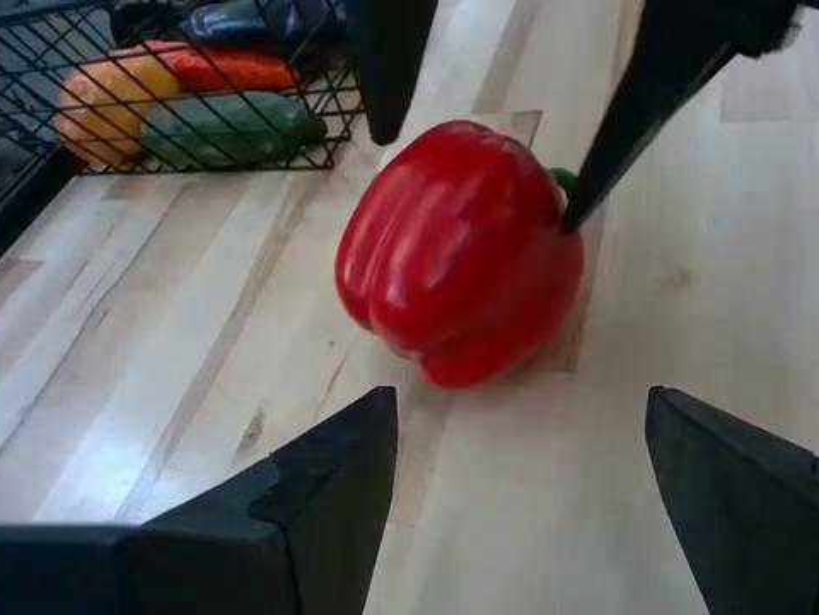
Q1. For a two-finger grasp, how wide is the pepper at (459,262) (mm)? Use a full sentence.
A1. Measured across, the pepper at (459,262) comes to 78 mm.

Q2. If I'm looking through this camera, how far away is the pepper at (459,262) (mm)? Use a full sentence.
A2. The z-distance from the camera to the pepper at (459,262) is 158 mm.

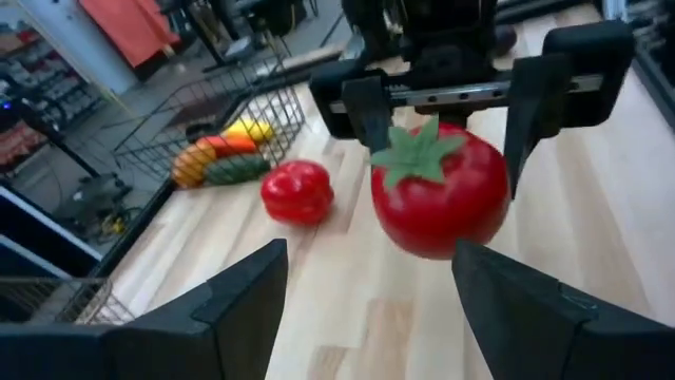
Q3. For a two-finger grasp, how wide is the red tomato at (296,191) (mm)? Use a full sentence.
A3. Measured across, the red tomato at (296,191) comes to 87 mm.

Q4. If I'm looking through this camera, how far away is the red tomato at (296,191) (mm)? Use a full sentence.
A4. The z-distance from the camera to the red tomato at (296,191) is 397 mm.

